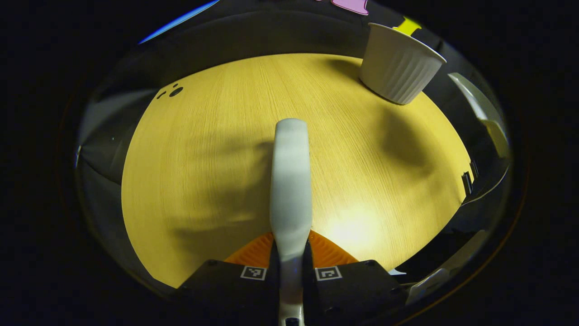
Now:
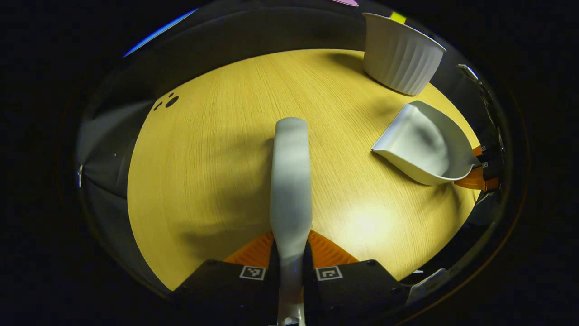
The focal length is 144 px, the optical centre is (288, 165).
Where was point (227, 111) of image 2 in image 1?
[229, 106]
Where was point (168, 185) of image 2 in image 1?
[166, 173]
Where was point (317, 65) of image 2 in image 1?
[315, 69]
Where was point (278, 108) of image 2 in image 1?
[276, 108]
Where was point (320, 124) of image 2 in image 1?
[313, 125]
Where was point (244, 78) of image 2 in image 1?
[246, 76]
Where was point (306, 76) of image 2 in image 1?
[305, 79]
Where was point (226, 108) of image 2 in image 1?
[228, 104]
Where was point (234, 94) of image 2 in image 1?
[236, 91]
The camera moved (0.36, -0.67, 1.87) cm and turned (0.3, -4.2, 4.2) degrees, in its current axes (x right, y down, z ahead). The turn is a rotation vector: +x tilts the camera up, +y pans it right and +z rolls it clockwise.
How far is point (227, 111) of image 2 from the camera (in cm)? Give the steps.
Match in image 1: (229, 106)
Lens distortion: too large to triangulate
Depth ≈ 19.4 cm
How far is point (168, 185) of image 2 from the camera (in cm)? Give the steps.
Match in image 1: (166, 173)
Lens distortion: too large to triangulate
Depth ≈ 15.4 cm
